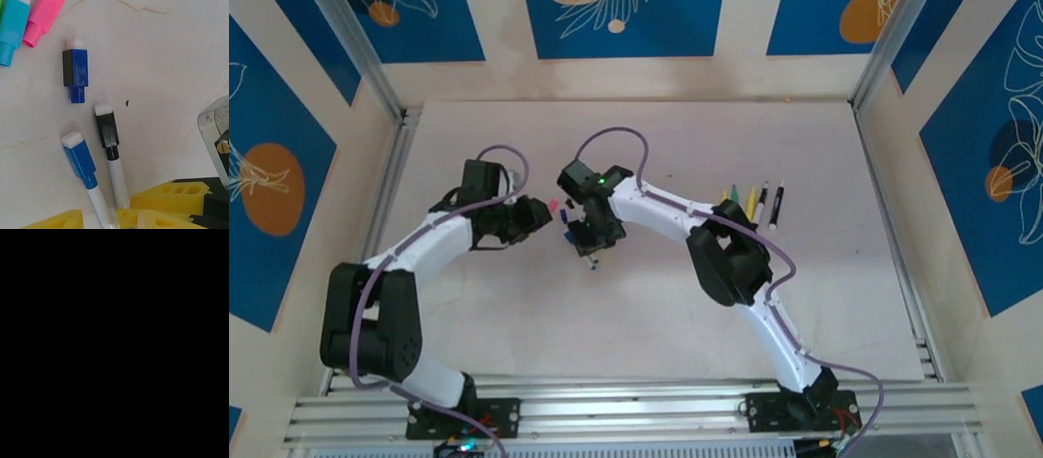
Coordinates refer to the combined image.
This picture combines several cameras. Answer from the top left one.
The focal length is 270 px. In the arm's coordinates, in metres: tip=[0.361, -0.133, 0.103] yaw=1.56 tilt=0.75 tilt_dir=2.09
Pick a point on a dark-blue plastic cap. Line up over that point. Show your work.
Dark-blue plastic cap: pixel (75, 70)
Going straight down, the gripper lands at: (22, 173)
Gap right in the picture ~ 0.029 m
Gap up in the picture ~ 0.060 m
Picture right, in the arm's axes = (cos(yaw), sin(yaw)) = (cos(1.56), sin(1.56)) = (0.011, 1.000)
Picture up, in the arm's axes = (-sin(yaw), cos(yaw)) = (-1.000, 0.011)
Move = gap right * picture right + gap up * picture up = 0.029 * (0.011, 1.000) + 0.060 * (-1.000, 0.011) = (-0.060, 0.030) m
New position = tip + move = (0.361, -0.133) + (-0.060, 0.030) = (0.301, -0.103) m
Distance to move = sqrt((-0.060)**2 + 0.030**2) = 0.067 m
Already lined up (within 0.02 m)? 0.067 >= 0.02, so no
